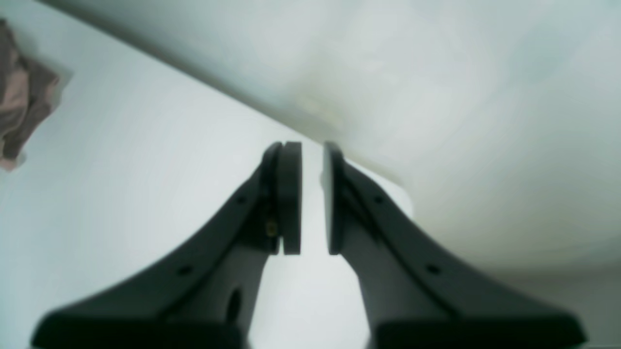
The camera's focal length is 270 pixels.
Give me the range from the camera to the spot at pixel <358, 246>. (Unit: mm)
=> 83 mm
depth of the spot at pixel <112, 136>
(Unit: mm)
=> 390 mm
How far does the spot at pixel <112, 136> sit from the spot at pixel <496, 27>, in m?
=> 0.610 m
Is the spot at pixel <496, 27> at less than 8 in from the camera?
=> no
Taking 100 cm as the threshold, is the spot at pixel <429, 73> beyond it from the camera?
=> no
